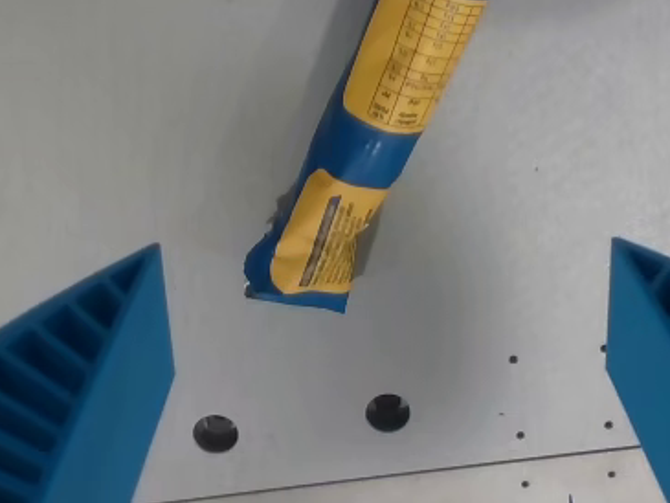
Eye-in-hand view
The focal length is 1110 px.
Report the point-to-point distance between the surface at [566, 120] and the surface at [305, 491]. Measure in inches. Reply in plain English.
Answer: The surface at [566, 120] and the surface at [305, 491] are 7.5 inches apart.
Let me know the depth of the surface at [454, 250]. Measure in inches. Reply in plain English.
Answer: From where the picture was taken, the surface at [454, 250] is about 16.5 inches away.
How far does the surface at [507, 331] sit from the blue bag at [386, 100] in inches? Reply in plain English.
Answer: From the blue bag at [386, 100] to the surface at [507, 331] it is 4.8 inches.
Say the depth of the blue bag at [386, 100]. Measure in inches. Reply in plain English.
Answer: Looking through the camera, the blue bag at [386, 100] is about 14.0 inches away.
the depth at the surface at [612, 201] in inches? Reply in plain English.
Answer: The surface at [612, 201] lies at roughly 16.1 inches from the camera.
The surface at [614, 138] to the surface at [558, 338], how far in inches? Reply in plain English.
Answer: The direct distance between the surface at [614, 138] and the surface at [558, 338] works out to 3.3 inches.
